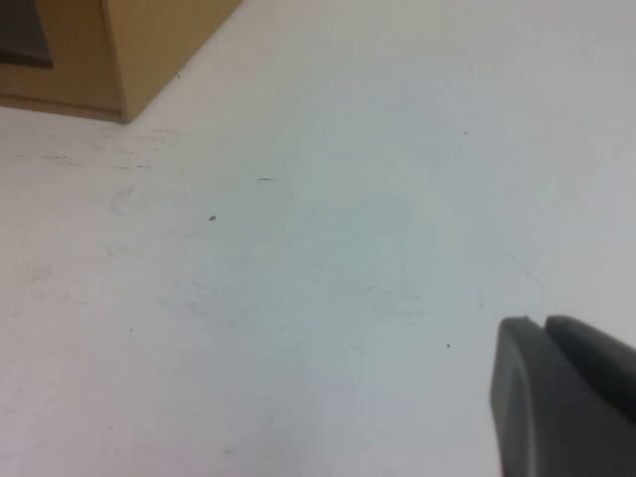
- the spot at (550, 191) z distance from camera (mm): 367
- the spot at (221, 309) camera depth (mm): 296
- viewer distance to the spot at (35, 307) (mm): 297
- the spot at (492, 63) camera depth (mm): 498
- camera range gap the spot at (160, 16) over the spot at (94, 382) (mm): 170
- depth at the spot at (585, 371) (mm): 93
- true distance the spot at (492, 63) to the spot at (585, 371) (mm): 452
